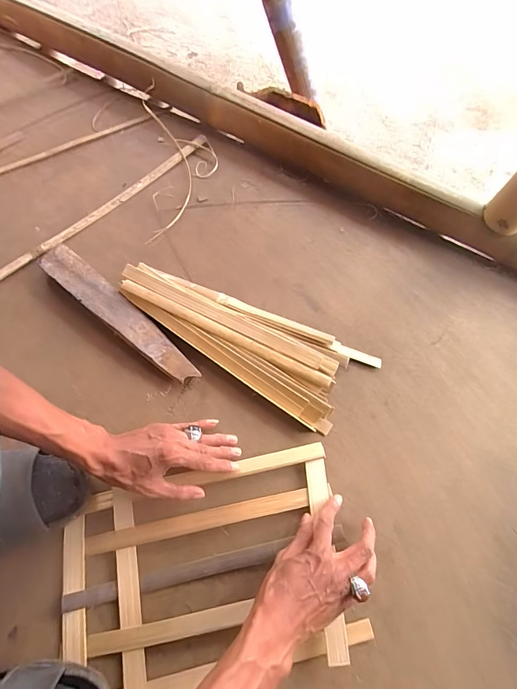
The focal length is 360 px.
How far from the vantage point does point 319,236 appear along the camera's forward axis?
0.64 meters

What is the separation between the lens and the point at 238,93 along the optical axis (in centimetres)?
70.9

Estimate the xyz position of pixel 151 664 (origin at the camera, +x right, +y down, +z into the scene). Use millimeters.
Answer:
(-119, 356, 402)

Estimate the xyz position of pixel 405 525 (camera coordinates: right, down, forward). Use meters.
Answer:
(0.189, 0.232, 0.462)

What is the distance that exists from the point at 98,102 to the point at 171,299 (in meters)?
0.57

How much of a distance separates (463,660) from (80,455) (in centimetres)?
49.1

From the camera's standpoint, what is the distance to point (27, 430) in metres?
0.36

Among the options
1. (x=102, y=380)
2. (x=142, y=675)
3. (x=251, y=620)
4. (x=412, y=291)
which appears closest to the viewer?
(x=251, y=620)

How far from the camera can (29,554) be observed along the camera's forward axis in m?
0.45

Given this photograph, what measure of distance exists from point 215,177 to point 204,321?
33.3 centimetres

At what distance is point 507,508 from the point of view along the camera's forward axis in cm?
48.1

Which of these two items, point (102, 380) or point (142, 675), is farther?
point (102, 380)

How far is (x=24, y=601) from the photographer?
431 mm

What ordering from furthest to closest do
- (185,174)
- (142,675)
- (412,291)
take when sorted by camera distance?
(185,174) > (412,291) > (142,675)

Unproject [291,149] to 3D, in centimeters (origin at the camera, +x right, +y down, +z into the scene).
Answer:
(6.3, -36.8, 67.9)

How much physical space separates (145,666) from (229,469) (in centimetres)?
22.4

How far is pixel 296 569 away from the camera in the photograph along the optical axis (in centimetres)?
37.5

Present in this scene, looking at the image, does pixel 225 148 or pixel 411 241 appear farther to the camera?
pixel 225 148

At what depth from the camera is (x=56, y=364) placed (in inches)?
21.70

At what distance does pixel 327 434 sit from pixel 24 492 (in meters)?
0.40

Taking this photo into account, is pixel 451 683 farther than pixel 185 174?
No

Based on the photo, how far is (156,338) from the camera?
0.54 m

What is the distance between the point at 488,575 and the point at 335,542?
7.70 inches
